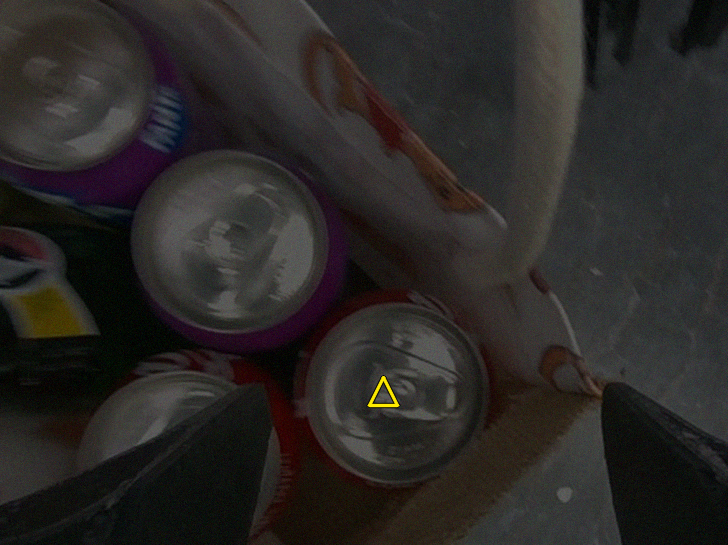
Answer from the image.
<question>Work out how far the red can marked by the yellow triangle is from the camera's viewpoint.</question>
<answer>Around 7.4 in.</answer>
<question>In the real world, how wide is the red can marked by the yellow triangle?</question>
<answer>It measures about 2.1 in.</answer>
